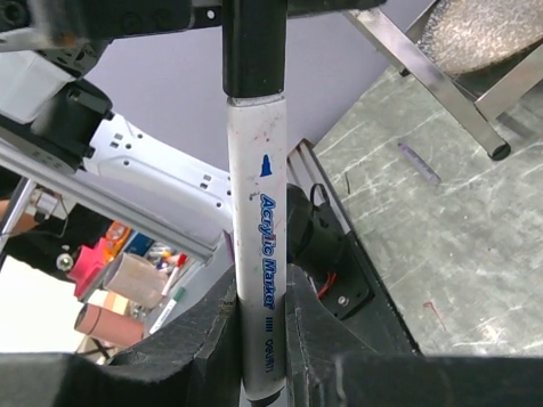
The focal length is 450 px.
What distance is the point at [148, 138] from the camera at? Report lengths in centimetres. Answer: 49.8 cm
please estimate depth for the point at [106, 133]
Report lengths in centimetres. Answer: 48.2 cm
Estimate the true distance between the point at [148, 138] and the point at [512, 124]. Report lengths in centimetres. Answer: 40.3 cm
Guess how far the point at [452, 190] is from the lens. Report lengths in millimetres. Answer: 512 mm
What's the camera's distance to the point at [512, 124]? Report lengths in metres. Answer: 0.491 m
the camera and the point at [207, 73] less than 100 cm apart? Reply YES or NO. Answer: YES
